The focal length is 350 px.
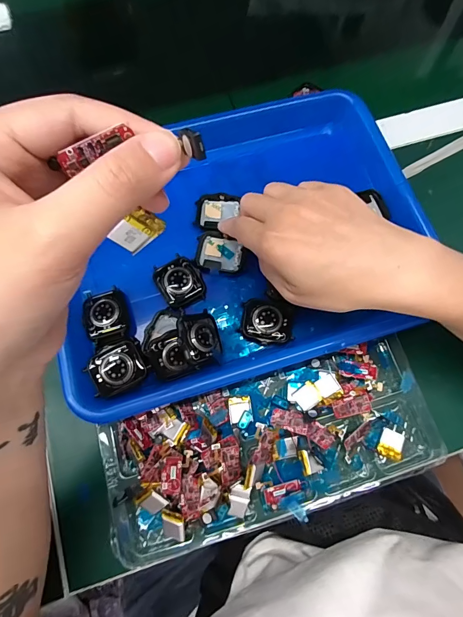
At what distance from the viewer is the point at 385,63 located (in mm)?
1016

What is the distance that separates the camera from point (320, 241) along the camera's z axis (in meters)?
0.22

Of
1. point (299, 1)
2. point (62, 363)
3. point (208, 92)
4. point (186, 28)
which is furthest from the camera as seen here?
point (208, 92)

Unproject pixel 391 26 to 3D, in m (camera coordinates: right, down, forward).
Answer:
(0.440, -0.774, 0.972)

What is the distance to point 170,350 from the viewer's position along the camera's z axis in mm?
277

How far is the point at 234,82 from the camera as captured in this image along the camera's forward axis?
109.9cm

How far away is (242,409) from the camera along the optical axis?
28.7cm

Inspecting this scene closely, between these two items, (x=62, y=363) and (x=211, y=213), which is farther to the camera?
(x=211, y=213)

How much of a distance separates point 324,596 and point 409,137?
0.49 m

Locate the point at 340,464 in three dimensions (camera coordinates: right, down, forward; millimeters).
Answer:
(89, 127, 289)

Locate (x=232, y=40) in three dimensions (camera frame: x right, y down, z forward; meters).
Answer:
(0.004, -0.782, 1.032)

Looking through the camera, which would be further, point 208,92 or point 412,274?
point 208,92

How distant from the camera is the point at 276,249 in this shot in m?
0.23

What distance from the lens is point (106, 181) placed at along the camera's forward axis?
0.350 feet

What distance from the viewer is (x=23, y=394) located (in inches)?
5.72

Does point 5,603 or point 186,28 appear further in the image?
point 186,28

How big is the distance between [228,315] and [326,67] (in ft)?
3.61

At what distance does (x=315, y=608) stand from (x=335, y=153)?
37.6 centimetres

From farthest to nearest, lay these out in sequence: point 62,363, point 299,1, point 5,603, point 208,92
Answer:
point 208,92
point 299,1
point 62,363
point 5,603

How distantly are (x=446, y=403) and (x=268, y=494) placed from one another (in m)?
0.18

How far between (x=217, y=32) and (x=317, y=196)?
1.06 metres

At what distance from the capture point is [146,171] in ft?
0.37

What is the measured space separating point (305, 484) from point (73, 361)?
0.21 m
